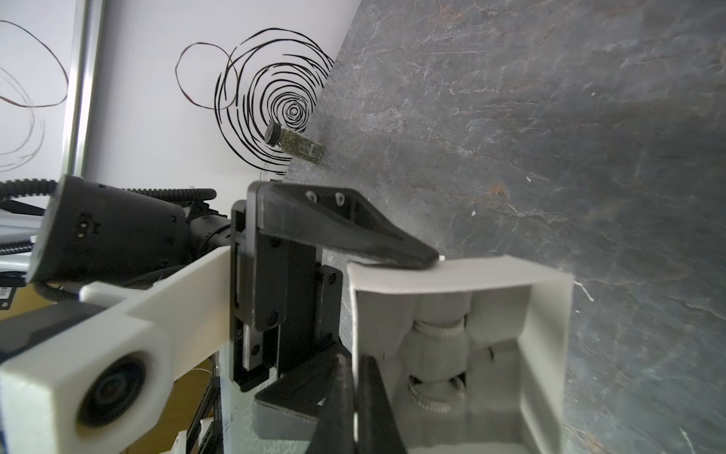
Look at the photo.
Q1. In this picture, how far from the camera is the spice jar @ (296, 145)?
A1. 19.1 in

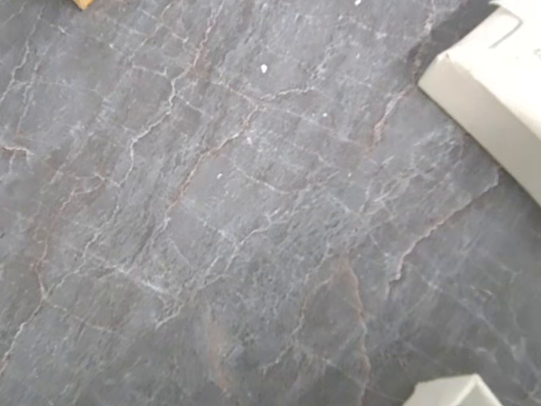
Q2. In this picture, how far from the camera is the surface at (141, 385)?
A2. 6.1 in

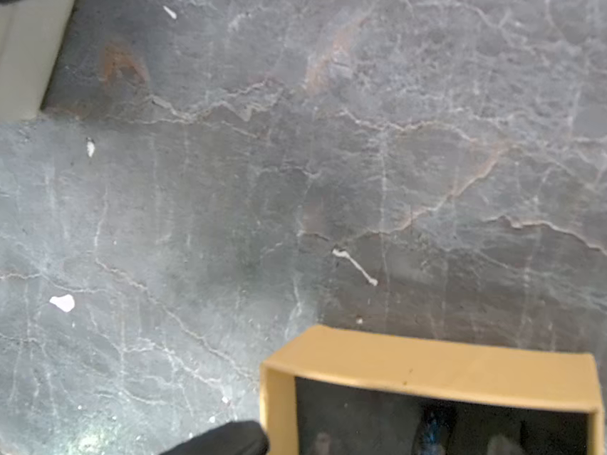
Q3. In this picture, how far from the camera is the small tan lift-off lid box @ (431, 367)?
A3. 4.3 in

